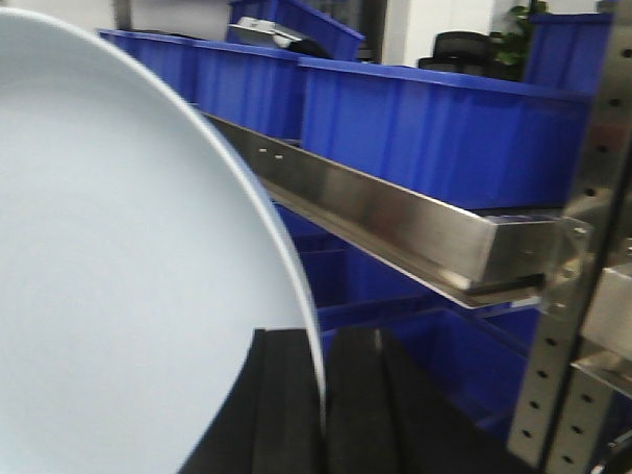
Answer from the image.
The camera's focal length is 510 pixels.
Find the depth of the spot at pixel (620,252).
23.0in
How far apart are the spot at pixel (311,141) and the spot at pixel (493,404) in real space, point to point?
33.2in
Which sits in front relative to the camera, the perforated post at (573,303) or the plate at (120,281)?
The plate
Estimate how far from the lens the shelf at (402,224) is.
25.5in
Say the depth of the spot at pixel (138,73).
4.7in
